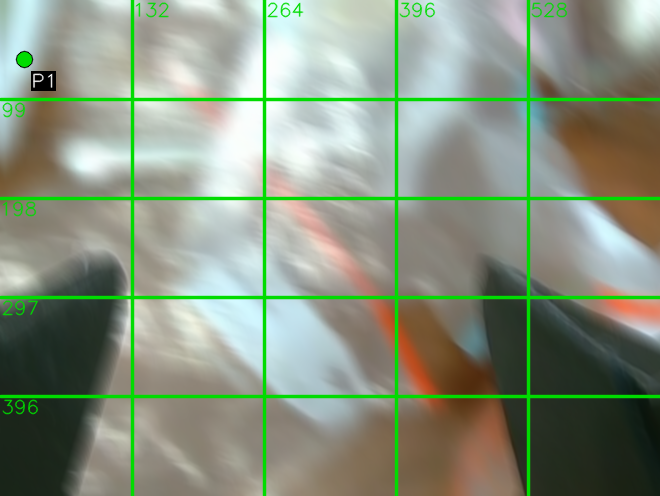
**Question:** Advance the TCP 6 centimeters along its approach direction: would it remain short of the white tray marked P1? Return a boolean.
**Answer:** True

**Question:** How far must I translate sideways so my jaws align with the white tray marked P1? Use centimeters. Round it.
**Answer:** Probably 13 centimeters to the left.

